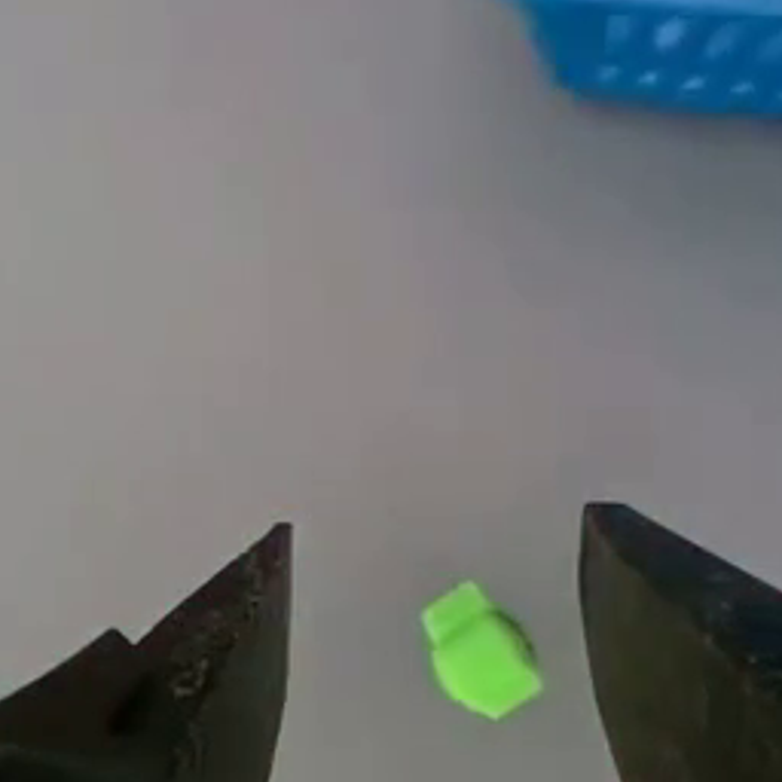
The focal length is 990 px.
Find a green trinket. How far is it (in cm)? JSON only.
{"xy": [481, 652], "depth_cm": 14.9}
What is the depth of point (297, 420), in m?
0.173
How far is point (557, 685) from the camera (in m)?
0.160
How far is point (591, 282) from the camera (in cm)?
16.8
